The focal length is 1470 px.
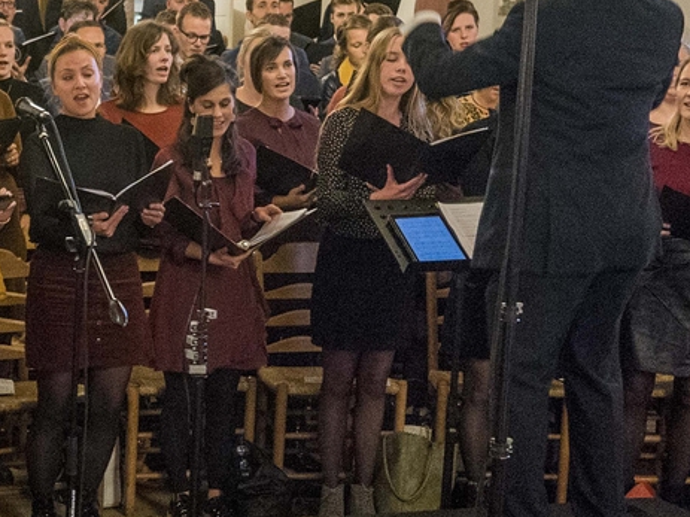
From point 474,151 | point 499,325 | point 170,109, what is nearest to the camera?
point 499,325

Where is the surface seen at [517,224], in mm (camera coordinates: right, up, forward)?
(322, 64, 2755)

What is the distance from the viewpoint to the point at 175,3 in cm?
888

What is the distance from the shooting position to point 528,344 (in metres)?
3.37

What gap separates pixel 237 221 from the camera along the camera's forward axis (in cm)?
450

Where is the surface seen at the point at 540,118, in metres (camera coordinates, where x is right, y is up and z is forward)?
(0.43, 0.31, 3.28)

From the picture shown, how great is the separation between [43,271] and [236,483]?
3.17 feet

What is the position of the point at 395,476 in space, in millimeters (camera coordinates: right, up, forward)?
(159, -684, 4680)

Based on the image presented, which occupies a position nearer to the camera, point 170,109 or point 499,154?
point 499,154

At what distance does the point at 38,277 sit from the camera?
428 centimetres

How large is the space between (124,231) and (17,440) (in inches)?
45.3

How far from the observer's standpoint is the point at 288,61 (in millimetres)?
4862

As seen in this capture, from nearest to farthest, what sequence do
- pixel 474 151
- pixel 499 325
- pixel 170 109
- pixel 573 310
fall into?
1. pixel 499 325
2. pixel 573 310
3. pixel 474 151
4. pixel 170 109

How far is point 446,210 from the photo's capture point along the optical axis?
380cm

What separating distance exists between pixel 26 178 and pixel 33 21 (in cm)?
568

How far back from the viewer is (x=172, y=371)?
4453 mm

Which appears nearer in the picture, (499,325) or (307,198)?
(499,325)

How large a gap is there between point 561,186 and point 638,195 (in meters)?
0.20

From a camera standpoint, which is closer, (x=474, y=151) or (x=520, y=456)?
(x=520, y=456)

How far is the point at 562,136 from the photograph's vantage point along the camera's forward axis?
3.27 meters

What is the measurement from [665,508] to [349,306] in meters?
1.08

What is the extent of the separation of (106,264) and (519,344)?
1.45 metres

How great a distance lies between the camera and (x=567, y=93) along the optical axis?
3.23m
